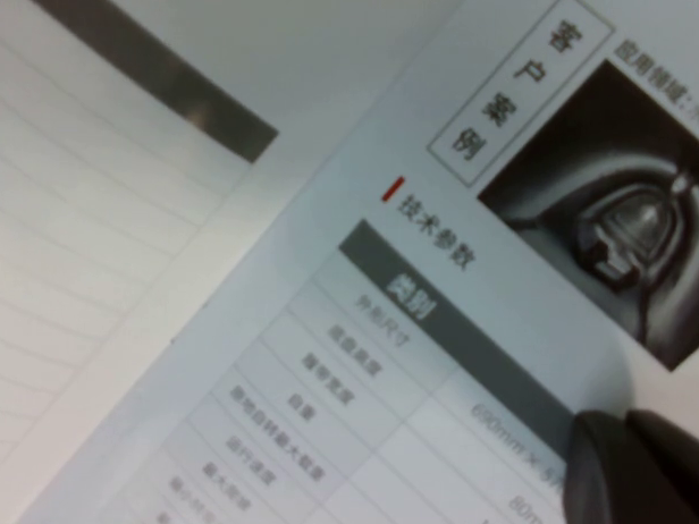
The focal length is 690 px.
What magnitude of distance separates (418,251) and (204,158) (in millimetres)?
46

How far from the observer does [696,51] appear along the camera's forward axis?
0.12 metres

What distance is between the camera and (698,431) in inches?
4.66

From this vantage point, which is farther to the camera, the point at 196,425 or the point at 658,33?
the point at 196,425

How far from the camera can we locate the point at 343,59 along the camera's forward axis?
5.14 inches

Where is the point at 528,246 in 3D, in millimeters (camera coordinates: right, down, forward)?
(32, -3, 126)

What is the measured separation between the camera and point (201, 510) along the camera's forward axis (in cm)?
14.6

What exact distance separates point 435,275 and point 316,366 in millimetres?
30

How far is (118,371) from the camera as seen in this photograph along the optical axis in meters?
0.15

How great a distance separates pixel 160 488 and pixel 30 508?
0.04 meters

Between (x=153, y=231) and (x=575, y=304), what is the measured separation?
8.4cm

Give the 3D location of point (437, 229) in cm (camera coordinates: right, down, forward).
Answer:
(1.7, -0.6, 13.0)

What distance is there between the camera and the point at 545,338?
12.5 cm

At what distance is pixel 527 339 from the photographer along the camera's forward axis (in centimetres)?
12.6

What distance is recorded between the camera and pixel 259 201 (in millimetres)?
138

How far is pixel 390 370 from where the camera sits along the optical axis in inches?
5.24

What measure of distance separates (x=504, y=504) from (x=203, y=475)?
6.2 centimetres

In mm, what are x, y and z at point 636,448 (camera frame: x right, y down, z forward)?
(41, 27, 100)

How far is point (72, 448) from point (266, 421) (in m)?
0.05
